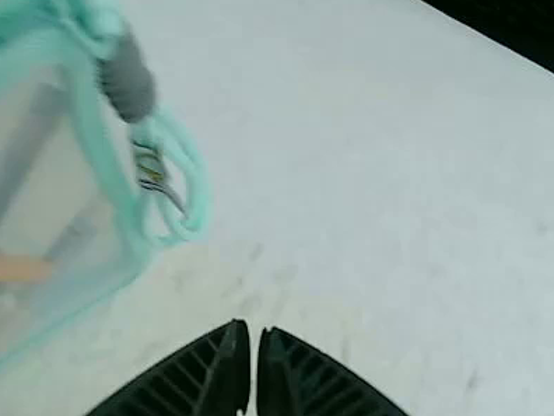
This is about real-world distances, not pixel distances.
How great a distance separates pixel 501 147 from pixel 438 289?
11.3 centimetres

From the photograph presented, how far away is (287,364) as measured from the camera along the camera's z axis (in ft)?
0.398

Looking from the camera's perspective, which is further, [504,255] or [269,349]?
[504,255]

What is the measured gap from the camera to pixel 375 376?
35.2cm

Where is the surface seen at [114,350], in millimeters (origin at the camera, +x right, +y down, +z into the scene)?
(-87, 76, 336)

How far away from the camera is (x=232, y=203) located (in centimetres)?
37.7

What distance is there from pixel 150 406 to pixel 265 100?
1.049ft

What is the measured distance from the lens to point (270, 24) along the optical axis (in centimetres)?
42.9

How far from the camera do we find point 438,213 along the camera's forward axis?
39.7cm

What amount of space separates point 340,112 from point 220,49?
0.289 ft

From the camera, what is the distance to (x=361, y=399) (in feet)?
0.357

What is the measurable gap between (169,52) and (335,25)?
114 mm

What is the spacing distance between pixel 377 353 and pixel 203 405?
0.264 metres

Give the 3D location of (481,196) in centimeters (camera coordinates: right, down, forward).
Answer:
(13.3, -0.7, 40.7)

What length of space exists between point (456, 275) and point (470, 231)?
0.031m

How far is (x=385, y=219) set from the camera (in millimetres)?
390

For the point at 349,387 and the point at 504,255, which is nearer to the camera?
the point at 349,387

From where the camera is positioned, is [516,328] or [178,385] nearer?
[178,385]

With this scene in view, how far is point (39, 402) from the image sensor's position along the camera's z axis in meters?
0.321

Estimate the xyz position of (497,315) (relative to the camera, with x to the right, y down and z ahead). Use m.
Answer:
(0.134, 0.065, 0.378)

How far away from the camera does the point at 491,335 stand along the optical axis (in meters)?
0.373
